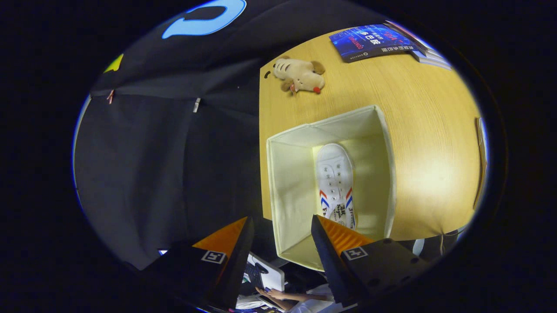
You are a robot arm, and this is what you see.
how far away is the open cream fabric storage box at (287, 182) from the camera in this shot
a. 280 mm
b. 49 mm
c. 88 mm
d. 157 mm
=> a.
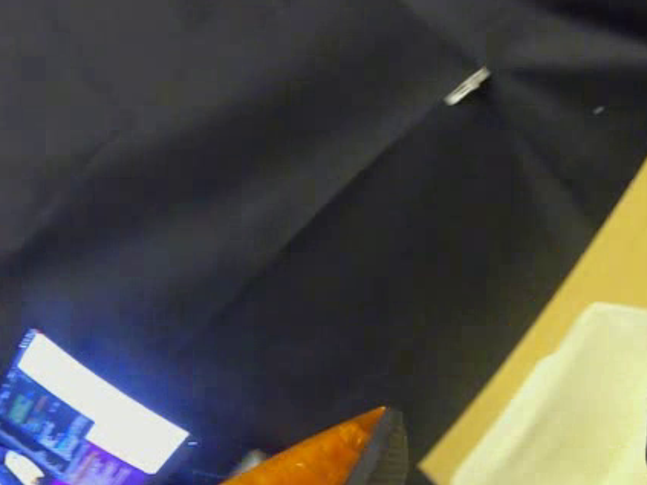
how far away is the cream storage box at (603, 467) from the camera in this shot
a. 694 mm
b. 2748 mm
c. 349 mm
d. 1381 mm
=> c.
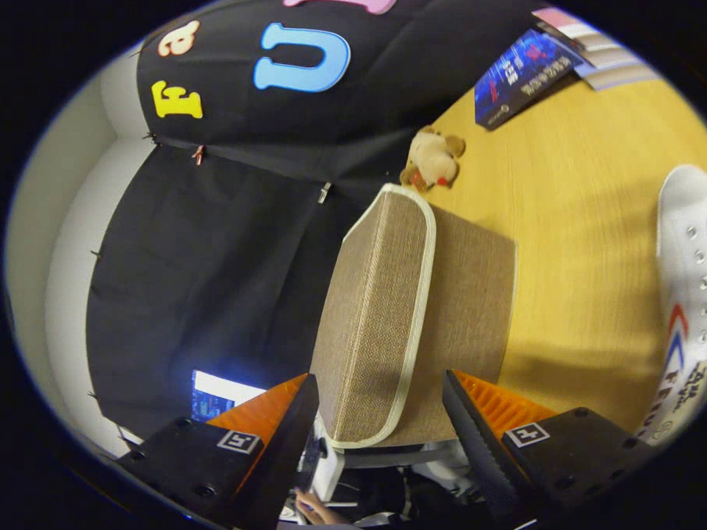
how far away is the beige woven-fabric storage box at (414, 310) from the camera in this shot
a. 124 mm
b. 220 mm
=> b.
